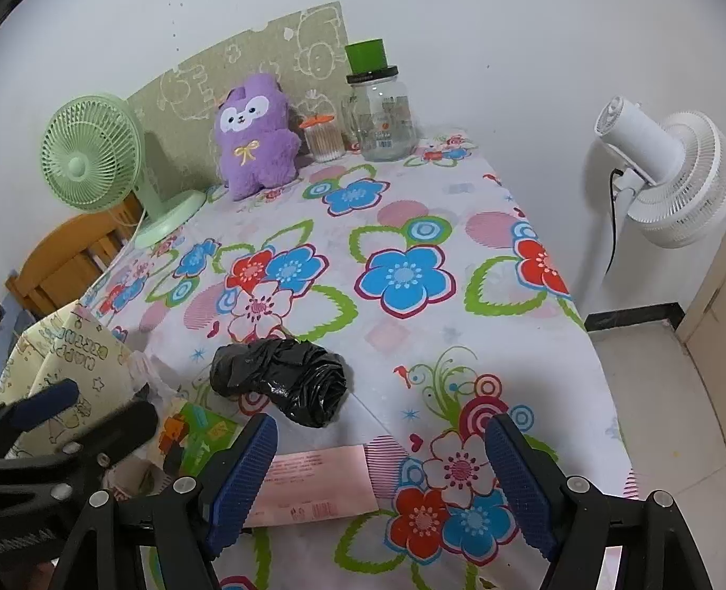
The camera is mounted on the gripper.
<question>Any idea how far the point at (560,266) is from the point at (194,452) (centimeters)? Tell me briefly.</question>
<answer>The distance of the point at (560,266) from the point at (194,452) is about 87.1 cm.</answer>
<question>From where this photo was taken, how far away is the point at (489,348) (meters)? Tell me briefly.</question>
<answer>Relative to the camera, the point at (489,348) sits at a depth of 0.197 m.</answer>
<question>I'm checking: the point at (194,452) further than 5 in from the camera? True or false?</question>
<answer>True.</answer>
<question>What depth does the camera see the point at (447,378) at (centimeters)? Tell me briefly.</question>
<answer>From where the picture was taken, the point at (447,378) is about 19.0 cm away.</answer>
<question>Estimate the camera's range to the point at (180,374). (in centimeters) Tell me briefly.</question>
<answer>The estimated depth of the point at (180,374) from the camera is 25.0 cm.</answer>
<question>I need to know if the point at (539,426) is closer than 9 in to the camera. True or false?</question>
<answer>True.</answer>
